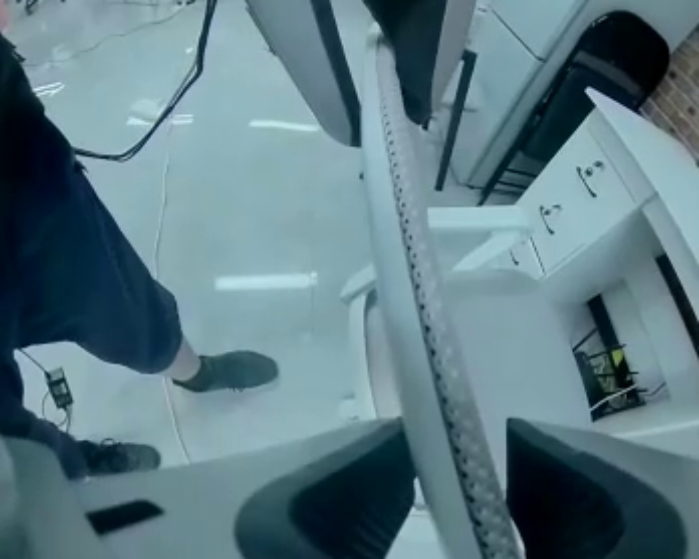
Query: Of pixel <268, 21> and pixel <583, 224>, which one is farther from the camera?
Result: pixel <583, 224>
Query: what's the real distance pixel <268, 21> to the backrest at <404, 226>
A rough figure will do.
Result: 0.10 m
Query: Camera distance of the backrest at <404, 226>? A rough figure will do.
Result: 0.09 m
